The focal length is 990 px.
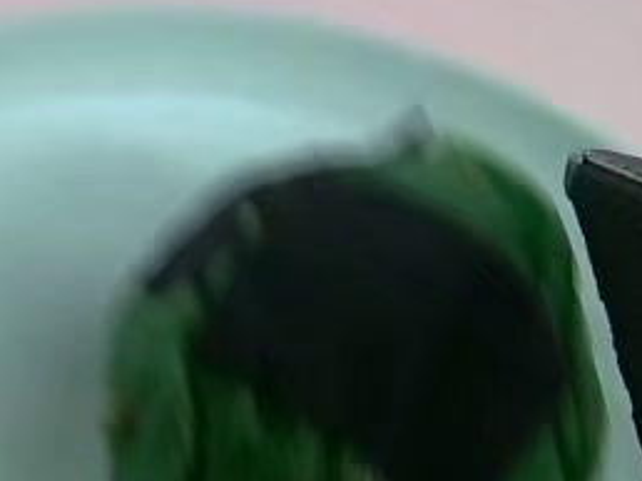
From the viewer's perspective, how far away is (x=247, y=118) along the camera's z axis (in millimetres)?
188

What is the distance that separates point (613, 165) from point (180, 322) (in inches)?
1.78

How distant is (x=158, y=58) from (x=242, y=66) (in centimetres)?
1.7

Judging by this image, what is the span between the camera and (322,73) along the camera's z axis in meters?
0.19

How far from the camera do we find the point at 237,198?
0.11 m

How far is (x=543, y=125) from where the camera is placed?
0.18 m

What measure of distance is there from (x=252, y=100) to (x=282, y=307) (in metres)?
0.09

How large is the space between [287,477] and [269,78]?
0.10 meters

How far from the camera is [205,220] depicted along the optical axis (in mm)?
114

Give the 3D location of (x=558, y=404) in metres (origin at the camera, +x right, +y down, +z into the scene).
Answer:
(0.024, 0.017, 0.111)

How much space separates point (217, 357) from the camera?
105 millimetres

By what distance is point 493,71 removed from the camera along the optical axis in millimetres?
219

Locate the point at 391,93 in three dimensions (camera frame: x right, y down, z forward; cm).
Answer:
(1.3, -2.7, 18.6)

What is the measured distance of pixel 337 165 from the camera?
113 mm

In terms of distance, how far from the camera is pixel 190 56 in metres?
0.19

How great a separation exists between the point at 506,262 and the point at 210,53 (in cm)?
10.0

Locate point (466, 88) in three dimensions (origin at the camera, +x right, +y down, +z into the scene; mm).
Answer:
(26, -28, 182)
